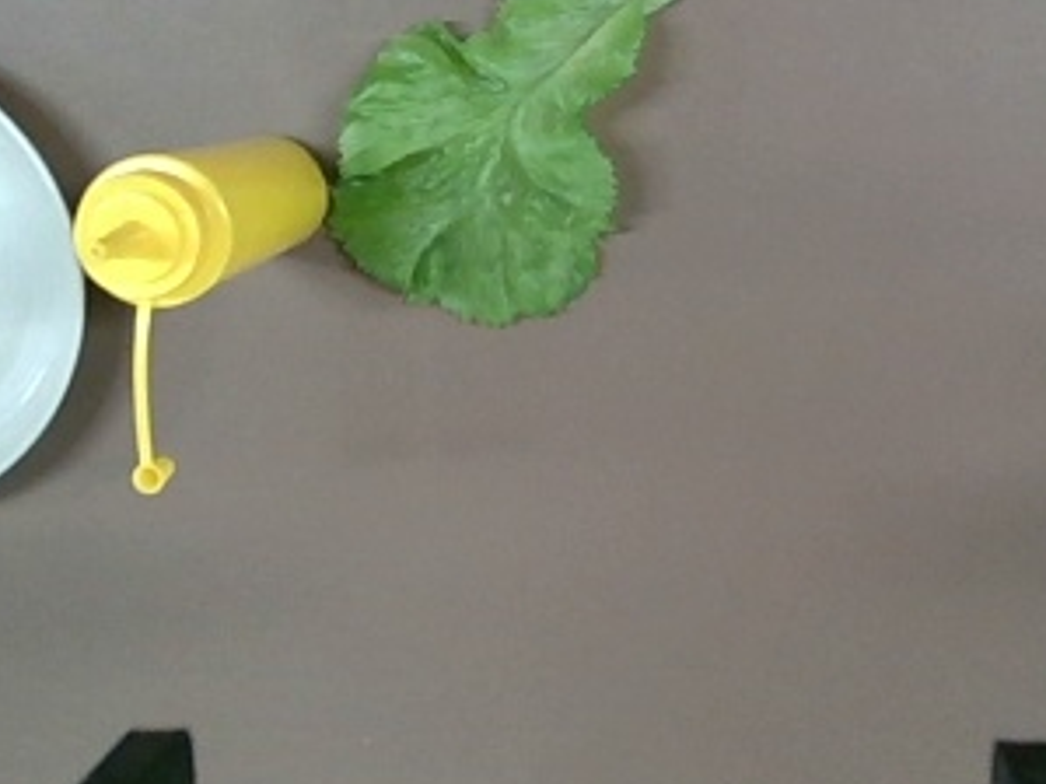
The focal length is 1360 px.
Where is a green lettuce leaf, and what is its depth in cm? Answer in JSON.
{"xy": [470, 166], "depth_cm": 53.5}
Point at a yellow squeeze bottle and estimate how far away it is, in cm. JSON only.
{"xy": [169, 222], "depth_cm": 40.3}
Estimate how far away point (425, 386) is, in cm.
56.6
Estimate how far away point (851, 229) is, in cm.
55.7
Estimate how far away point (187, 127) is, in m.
0.547
